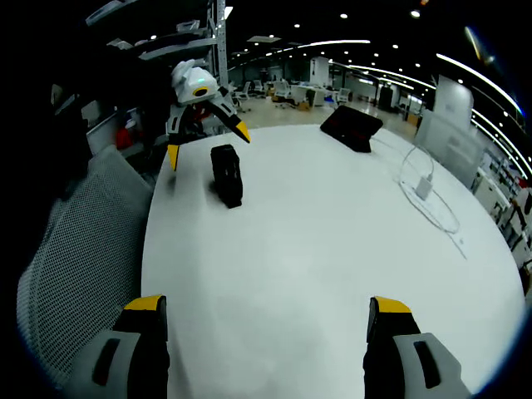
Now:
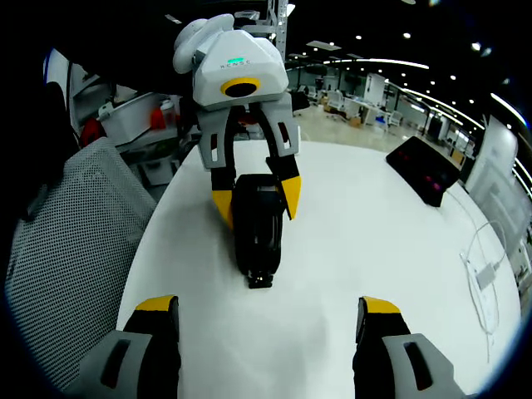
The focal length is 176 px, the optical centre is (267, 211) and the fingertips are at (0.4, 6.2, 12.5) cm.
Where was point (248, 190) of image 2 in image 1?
[217, 152]
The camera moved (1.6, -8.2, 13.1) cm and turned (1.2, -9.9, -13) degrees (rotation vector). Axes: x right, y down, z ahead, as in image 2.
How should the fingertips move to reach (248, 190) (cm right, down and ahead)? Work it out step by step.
In image 1: (217, 152)
Lens distortion: too large to triangulate
Estimated depth ≈ 14.9 cm
Right of the camera = (x - centre x) · depth / focal length = (248 - 267) · 14.9 / 176 = -1.6 cm
Down from the camera = (y - centre y) · depth / focal length = (190 - 211) · 14.9 / 176 = -1.8 cm
From the fingertips = (right, down, depth) - fingertips = (-1.6, -1.8, 14.9) - (0.4, 6.2, 12.5) = (-2.0, -8.0, 2.4) cm
Between the fingers? no
